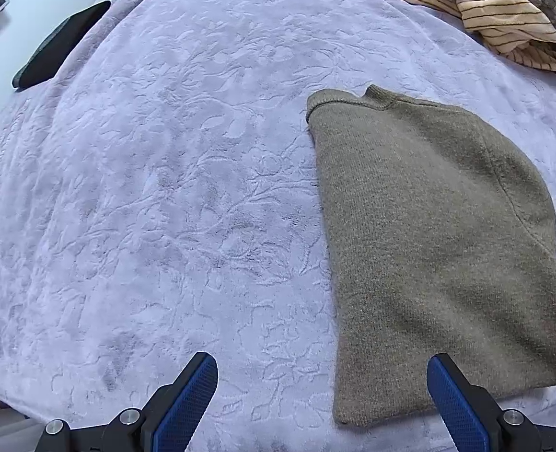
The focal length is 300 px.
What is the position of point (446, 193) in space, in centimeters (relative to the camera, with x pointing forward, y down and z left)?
(22.1, -3.2, -14.0)

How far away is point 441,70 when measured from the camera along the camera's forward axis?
363 millimetres

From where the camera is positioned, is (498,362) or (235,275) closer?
(498,362)

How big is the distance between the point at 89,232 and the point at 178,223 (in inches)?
5.00

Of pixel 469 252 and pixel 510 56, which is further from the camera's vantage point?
pixel 510 56

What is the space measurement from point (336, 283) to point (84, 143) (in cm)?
42.1

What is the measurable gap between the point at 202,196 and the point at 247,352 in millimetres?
167

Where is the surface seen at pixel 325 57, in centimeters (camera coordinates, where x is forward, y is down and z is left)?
(38.3, -25.2, -5.9)

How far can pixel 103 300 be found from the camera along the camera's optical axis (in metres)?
0.27

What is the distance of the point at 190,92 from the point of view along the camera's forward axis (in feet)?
1.26

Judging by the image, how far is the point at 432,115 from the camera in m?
0.27

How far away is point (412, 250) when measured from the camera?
19.4cm

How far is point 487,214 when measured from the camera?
8.52 inches

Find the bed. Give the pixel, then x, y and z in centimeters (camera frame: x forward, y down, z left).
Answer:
(175, 236), at (29.3, 0.8, 10.6)

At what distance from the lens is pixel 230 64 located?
1.304 ft

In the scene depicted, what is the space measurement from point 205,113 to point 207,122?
1.9 centimetres

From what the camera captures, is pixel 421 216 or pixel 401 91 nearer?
pixel 421 216

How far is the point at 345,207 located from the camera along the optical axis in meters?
0.22
